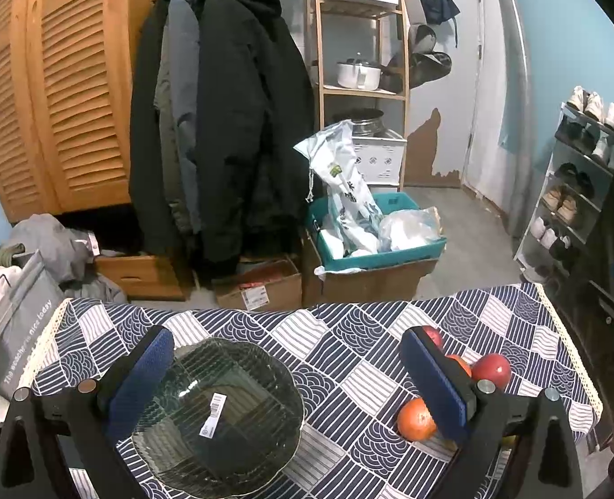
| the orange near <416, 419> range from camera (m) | 0.287 |
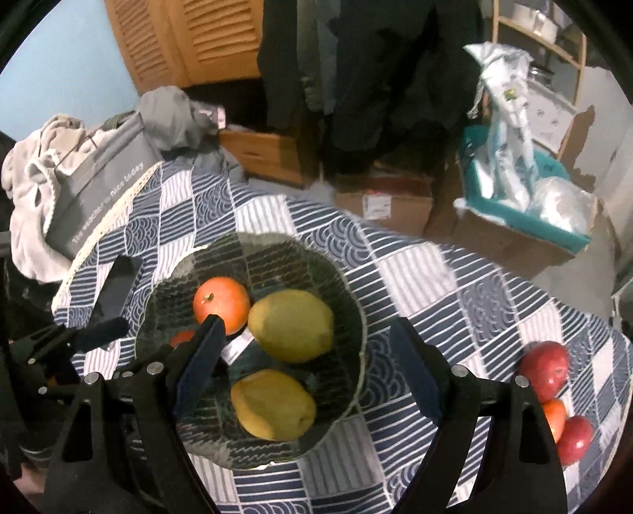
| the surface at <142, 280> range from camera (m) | 0.300 |
